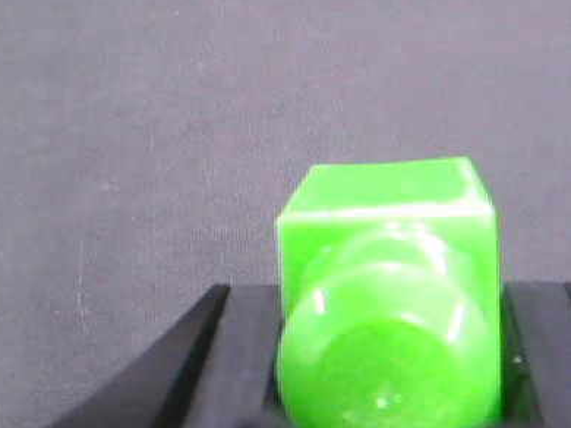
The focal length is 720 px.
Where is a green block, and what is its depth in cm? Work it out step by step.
Pixel: (388, 232)
Edge pixels: (281, 333), (501, 333)
Size in pixels = 501 - 281 = 220 px
True size ≈ 2.9 cm
Distance from the camera = focal length × true size / size in pixels = 720 × 2.9 / 220 = 9.5 cm
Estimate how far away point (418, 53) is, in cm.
60.2
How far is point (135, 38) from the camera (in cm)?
61.7
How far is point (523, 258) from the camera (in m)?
0.48
